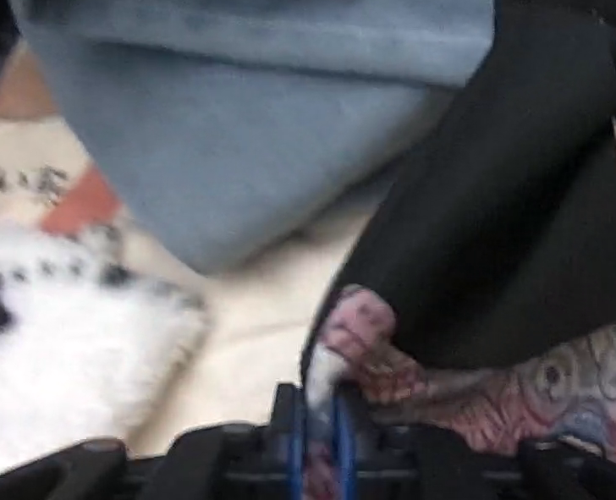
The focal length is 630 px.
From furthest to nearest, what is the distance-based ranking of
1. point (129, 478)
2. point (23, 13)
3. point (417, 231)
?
point (23, 13), point (417, 231), point (129, 478)

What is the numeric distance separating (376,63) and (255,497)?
205 mm

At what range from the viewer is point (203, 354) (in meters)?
0.293

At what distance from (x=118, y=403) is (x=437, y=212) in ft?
0.530

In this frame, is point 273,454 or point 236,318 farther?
point 236,318

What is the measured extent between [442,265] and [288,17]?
0.495 ft

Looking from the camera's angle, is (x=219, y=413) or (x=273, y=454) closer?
(x=273, y=454)

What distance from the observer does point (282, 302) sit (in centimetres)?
29.9

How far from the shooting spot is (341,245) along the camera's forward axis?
305 mm

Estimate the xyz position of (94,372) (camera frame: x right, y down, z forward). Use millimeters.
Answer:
(-92, 53, 257)

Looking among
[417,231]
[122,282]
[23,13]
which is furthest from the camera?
[122,282]

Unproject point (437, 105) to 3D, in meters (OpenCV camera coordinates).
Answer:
(0.056, -0.063, 0.265)

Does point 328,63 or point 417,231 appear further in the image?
point 328,63

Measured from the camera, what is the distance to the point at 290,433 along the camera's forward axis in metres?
0.112

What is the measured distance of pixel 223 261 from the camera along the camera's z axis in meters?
0.281

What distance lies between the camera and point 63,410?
0.248 m

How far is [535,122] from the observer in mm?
184

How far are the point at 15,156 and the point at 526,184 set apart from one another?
0.269m

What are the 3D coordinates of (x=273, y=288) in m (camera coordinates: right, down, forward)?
(-0.016, 0.018, 0.301)

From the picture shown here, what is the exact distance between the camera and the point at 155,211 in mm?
275

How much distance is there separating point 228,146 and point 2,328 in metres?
0.138

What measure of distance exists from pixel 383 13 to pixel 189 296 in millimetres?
155

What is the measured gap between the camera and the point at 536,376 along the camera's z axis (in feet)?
0.732
